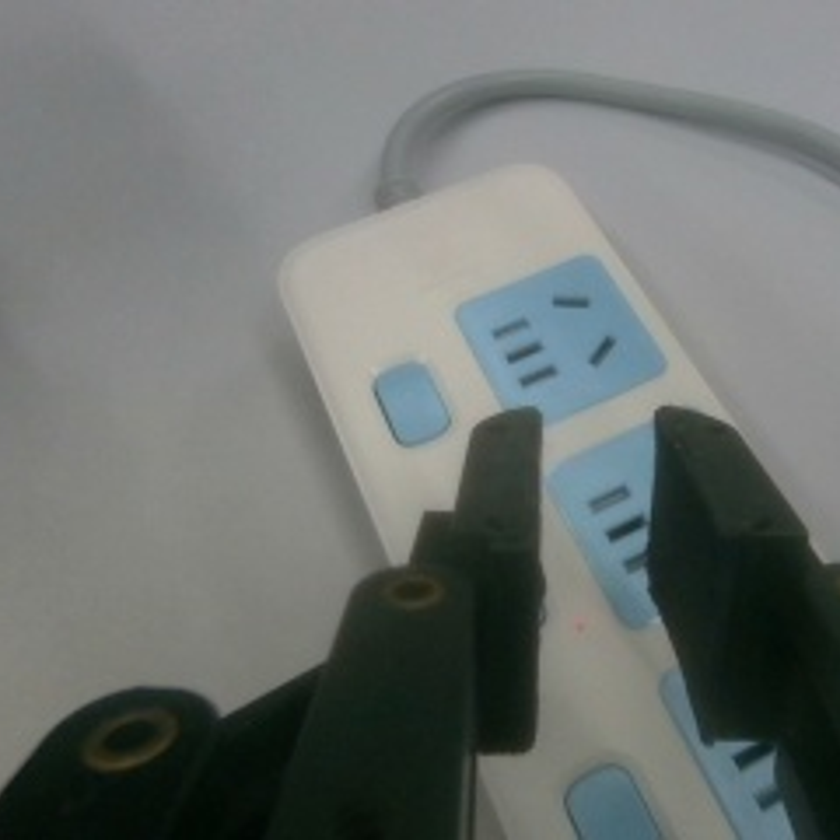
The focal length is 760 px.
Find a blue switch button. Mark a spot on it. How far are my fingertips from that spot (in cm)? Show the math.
Where the fingertips would meet: pixel (591, 464), depth: about 11.2 cm
Blue switch button: pixel (414, 411), depth: about 15.0 cm
Forward = object depth - fingertip depth = 15.0 - 11.2 = 3.8 cm
Right of the fingertips: about -3.2 cm
Down from the fingertips: about -0.8 cm
Straight-line distance = sqrt(forward^2 + right^2 + down^2) = sqrt(3.8^2 + (-3.2)^2 + (-0.8)^2) = 5.0 cm
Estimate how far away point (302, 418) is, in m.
0.182
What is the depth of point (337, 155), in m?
0.221
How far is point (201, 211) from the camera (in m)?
0.211
